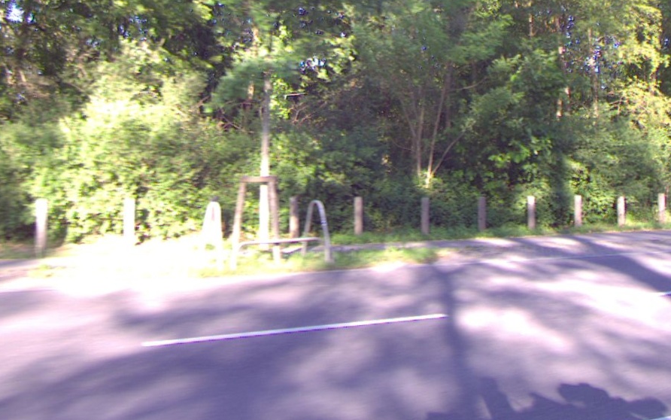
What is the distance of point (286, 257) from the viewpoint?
10747mm

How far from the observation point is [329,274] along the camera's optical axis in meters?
9.39

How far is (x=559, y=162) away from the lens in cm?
1935

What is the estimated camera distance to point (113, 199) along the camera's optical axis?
1371 centimetres

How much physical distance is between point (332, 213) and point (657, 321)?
30.8 feet

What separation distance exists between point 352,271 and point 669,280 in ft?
13.1

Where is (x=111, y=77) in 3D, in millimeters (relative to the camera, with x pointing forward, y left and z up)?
(15467, 4813, 2730)

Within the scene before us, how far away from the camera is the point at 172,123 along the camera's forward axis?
48.2 ft

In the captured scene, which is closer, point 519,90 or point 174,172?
point 174,172

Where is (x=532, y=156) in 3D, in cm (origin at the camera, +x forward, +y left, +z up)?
(1903, -494, 131)

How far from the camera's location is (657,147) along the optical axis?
75.1ft

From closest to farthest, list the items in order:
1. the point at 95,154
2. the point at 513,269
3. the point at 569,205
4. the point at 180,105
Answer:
the point at 513,269 → the point at 95,154 → the point at 180,105 → the point at 569,205

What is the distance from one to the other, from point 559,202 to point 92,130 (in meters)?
11.6

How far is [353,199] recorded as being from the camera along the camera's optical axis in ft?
52.3

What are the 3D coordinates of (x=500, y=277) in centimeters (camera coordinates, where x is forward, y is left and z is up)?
(981, -210, -81)

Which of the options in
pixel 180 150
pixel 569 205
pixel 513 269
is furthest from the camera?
pixel 569 205

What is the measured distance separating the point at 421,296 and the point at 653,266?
4.72 metres

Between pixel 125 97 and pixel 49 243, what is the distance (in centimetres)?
360

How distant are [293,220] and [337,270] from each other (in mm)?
5488

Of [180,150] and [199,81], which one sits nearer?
[180,150]

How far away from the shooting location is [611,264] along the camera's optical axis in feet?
36.5

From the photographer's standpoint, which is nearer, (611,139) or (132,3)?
(132,3)

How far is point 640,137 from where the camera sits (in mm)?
21347
